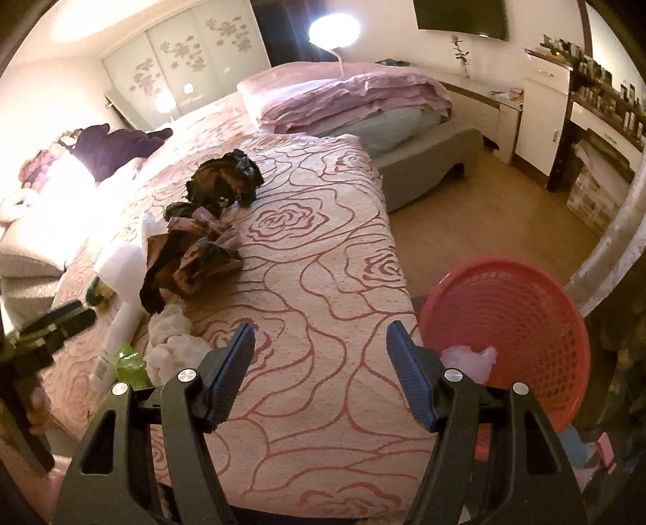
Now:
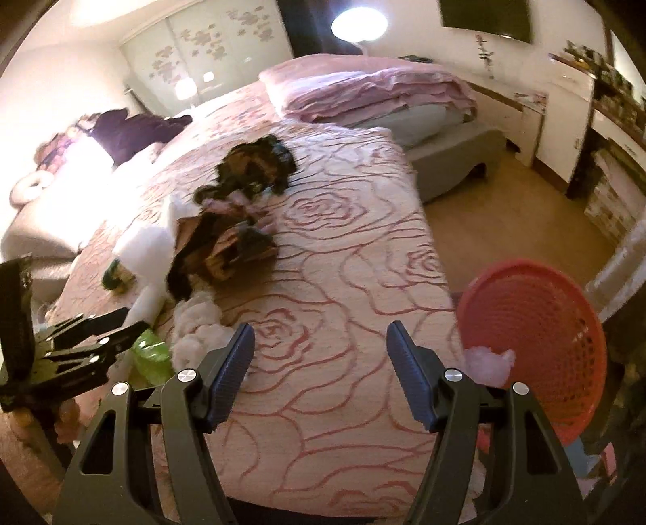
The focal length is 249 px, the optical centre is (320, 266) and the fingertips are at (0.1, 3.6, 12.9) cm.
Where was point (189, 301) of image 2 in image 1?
[161, 313]
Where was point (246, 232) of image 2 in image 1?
[207, 247]
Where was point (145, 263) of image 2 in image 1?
[121, 280]
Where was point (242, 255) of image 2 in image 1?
[203, 269]
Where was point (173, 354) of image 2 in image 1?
[146, 363]
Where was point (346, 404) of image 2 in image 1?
[307, 407]
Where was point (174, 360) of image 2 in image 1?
[147, 368]
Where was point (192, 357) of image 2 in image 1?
[161, 365]
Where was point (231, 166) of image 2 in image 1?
[200, 183]
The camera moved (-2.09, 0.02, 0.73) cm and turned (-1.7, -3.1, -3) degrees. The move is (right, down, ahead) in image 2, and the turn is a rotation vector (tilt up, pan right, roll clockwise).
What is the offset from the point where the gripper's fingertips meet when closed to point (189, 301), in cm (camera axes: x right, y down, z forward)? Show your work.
Same point in image 1: (161, 313)
Lens distortion: too large to triangulate
Depth by eye ≈ 16.7 cm
Right of the camera ≈ -9.8 cm
Down from the camera ≈ 2.6 cm
From the fingertips = (right, down, depth) - fingertips = (-9.8, 2.6, 16.7) - (0.1, 3.6, 12.9) = (-9.9, -1.0, 3.8) cm
If I closed now, would that point be between the fingertips? no
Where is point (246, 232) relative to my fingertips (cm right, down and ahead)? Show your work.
Same point in image 1: (207, 247)
Lens distortion: too large to triangulate
Depth by eye ≈ 15.9 cm
Right of the camera ≈ -4.9 cm
Down from the camera ≈ -2.3 cm
From the fingertips = (right, down, depth) - fingertips = (-4.9, -2.3, 15.9) - (0.1, 3.6, 12.9) = (-5.0, -5.9, 3.0) cm
If I closed now, would that point be between the fingertips? no
